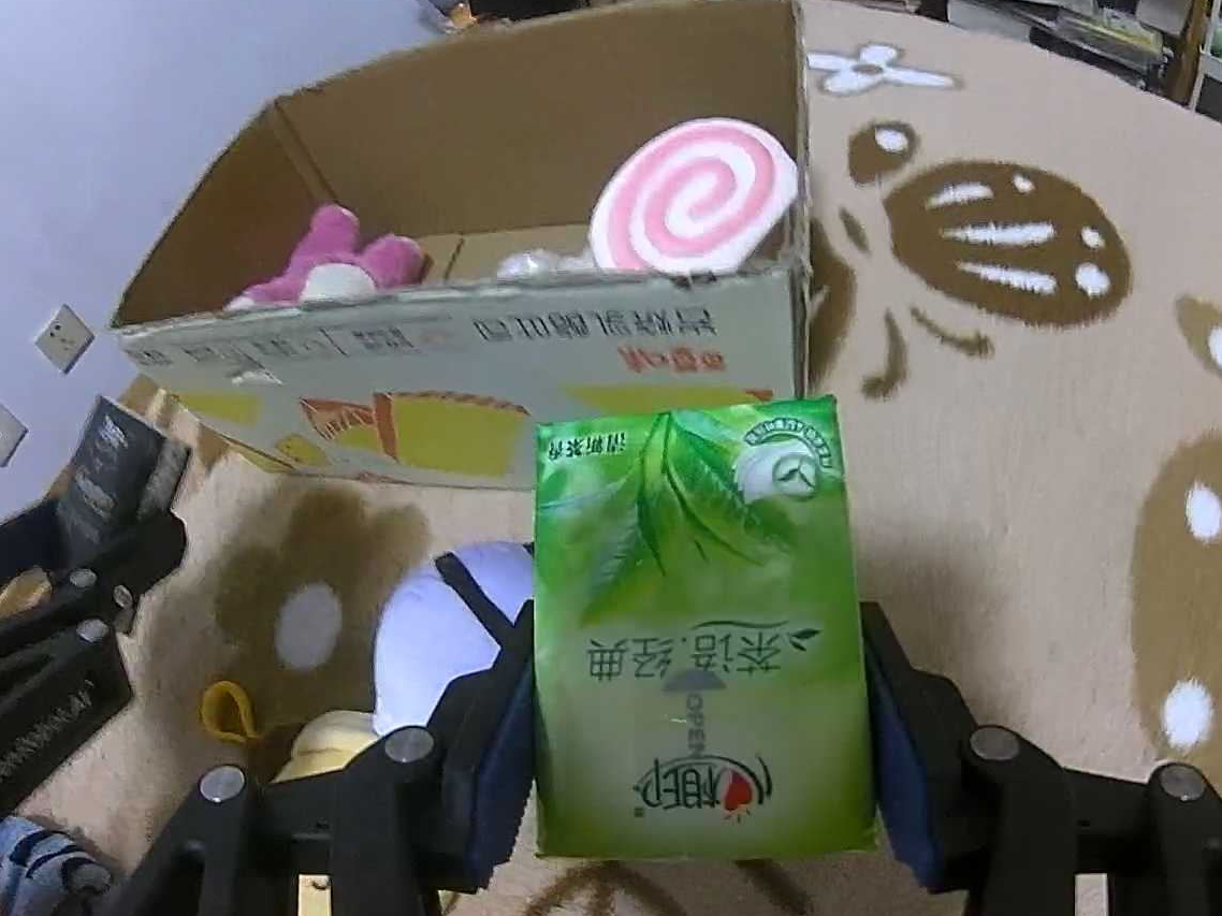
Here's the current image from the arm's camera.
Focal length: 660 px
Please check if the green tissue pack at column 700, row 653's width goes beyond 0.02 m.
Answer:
Yes
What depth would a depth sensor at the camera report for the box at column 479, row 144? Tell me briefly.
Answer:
Maybe 0.258 m.
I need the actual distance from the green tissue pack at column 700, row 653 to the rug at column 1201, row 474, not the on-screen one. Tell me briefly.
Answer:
Just about 0.216 m.
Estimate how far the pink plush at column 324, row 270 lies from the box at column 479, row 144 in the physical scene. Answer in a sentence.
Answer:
It's about 0.089 m.
